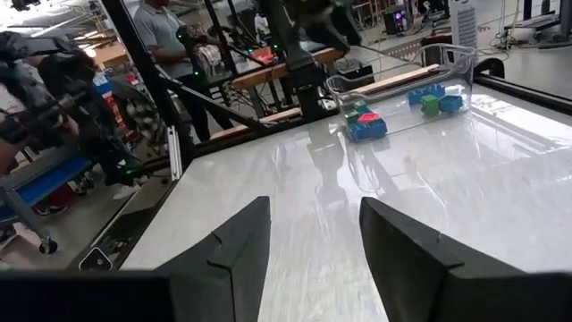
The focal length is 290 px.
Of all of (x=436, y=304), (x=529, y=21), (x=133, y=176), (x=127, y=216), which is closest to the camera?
(x=436, y=304)

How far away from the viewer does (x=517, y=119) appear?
0.460 meters

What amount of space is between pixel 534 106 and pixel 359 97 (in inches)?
13.42

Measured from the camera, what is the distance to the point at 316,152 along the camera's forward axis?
60.1 cm

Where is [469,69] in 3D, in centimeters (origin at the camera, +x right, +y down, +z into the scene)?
(35.8, -18.1, 56.2)

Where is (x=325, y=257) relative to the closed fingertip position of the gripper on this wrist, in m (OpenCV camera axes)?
(0.036, 0.094, 0.234)

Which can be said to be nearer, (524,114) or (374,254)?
(374,254)

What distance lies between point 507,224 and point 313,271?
0.210 m

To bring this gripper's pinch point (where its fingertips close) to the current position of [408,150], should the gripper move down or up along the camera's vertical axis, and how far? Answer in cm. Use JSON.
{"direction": "up", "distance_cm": 3.8}

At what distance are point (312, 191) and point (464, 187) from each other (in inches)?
8.45

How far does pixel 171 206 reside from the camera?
1.985 ft

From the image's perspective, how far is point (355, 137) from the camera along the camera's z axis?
23.11 inches

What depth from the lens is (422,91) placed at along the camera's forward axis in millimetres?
643

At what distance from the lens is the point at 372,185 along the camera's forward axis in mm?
437

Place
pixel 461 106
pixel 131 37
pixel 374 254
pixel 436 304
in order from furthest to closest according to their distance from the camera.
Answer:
pixel 131 37, pixel 461 106, pixel 374 254, pixel 436 304

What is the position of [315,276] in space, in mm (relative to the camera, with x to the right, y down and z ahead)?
(33, 128, 323)

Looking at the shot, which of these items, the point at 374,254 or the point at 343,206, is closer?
the point at 374,254

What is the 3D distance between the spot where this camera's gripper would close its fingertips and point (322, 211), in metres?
0.321

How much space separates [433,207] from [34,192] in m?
3.262

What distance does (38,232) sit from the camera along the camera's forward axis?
246.4cm

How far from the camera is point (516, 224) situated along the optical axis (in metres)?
0.294

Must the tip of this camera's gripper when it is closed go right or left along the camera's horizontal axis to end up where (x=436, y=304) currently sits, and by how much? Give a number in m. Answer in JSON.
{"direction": "right", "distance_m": 0.022}

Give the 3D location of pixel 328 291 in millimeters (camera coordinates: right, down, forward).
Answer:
(44, 134, 301)

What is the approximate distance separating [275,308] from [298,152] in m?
0.373

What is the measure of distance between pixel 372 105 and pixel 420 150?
287mm

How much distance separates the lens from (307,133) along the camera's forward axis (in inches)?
27.86

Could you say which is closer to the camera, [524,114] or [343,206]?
[343,206]
